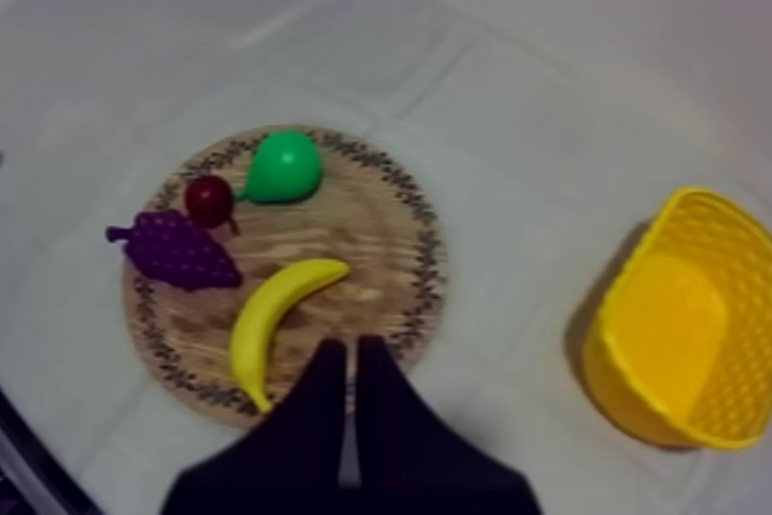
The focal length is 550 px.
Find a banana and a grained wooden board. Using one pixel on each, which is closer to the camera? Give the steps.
Banana: pixel (309, 274), depth: about 46.1 cm
Grained wooden board: pixel (364, 223), depth: about 51.5 cm
Depths: 46.1 < 51.5
Answer: banana
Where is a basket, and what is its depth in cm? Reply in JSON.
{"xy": [697, 328], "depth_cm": 47.6}
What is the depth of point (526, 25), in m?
0.606
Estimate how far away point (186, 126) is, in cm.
56.8
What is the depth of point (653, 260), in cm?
50.3
